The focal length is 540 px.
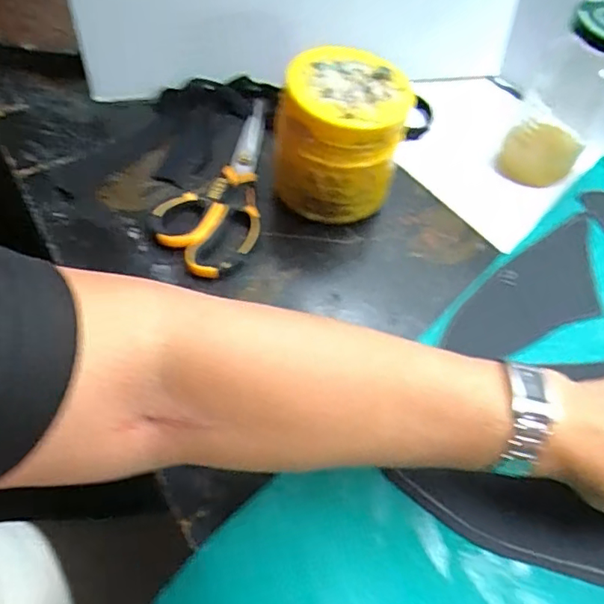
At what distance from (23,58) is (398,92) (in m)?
0.400

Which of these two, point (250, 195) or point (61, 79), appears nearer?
point (250, 195)

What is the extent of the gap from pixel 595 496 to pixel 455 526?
0.080 metres

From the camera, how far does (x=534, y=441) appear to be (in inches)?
10.34

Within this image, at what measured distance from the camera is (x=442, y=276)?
0.417 meters

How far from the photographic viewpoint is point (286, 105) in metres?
0.373

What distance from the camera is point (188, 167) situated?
1.502 feet

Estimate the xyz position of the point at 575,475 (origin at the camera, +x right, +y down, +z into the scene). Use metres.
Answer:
(0.137, 0.087, 0.271)

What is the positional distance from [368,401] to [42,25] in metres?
0.541

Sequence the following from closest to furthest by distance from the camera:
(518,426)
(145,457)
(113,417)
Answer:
(113,417)
(145,457)
(518,426)

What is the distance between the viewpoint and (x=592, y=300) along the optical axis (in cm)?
41.2

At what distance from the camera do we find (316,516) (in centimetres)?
31.1

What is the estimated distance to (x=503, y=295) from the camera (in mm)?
411

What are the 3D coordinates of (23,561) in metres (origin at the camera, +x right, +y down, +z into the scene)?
(-0.216, 0.202, 0.420)

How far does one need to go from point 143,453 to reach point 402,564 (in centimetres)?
16.7

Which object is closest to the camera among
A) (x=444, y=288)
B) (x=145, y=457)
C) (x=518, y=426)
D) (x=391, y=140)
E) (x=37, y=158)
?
(x=145, y=457)

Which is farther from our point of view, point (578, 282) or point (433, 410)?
point (578, 282)

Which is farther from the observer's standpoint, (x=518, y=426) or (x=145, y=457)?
(x=518, y=426)

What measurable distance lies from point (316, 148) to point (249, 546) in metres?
0.255

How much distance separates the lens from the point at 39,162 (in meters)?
0.468

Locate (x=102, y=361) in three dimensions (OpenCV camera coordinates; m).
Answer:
(-0.075, 0.022, 0.203)

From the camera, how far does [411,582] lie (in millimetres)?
301

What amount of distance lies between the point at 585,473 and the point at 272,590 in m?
0.176
